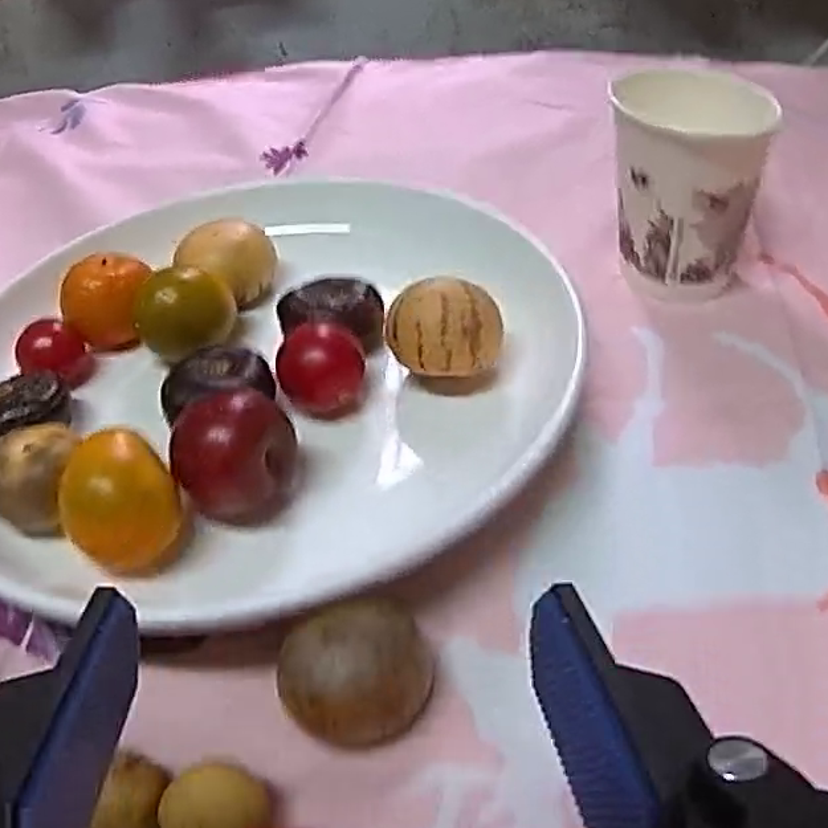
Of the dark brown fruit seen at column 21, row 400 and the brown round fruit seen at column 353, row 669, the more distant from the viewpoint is the dark brown fruit.
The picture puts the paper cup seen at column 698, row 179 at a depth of 0.278 m.
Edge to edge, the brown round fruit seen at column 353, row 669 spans 0.040 m.
